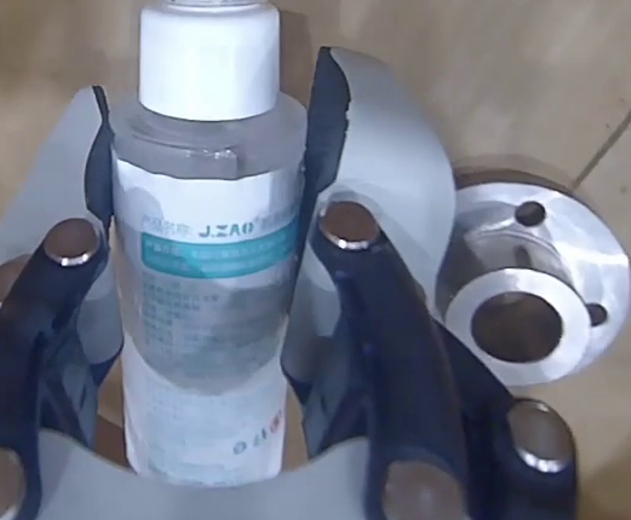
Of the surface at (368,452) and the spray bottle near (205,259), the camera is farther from the spray bottle near (205,259).
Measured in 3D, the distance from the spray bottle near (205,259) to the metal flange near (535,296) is 0.080 m.
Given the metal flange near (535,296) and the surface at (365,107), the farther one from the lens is the metal flange near (535,296).
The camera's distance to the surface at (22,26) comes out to 0.124 m.
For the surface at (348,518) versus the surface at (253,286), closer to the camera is the surface at (348,518).
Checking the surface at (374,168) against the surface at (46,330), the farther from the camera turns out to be the surface at (374,168).
